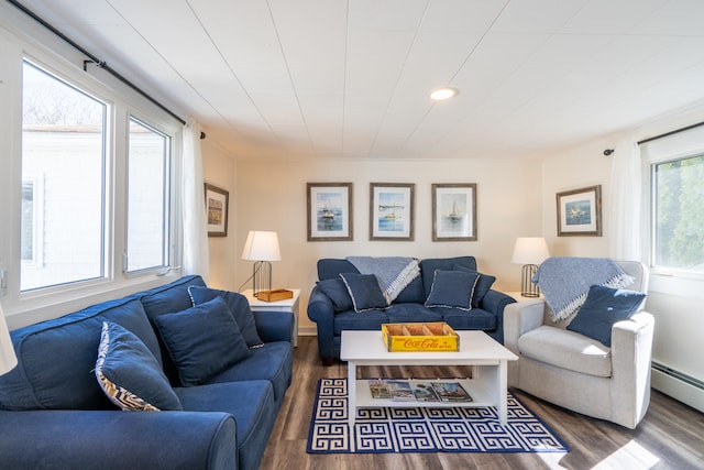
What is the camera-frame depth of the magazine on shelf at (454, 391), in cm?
238.3
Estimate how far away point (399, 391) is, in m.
2.412
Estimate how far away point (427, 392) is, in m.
2.375
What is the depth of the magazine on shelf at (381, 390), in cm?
241.2
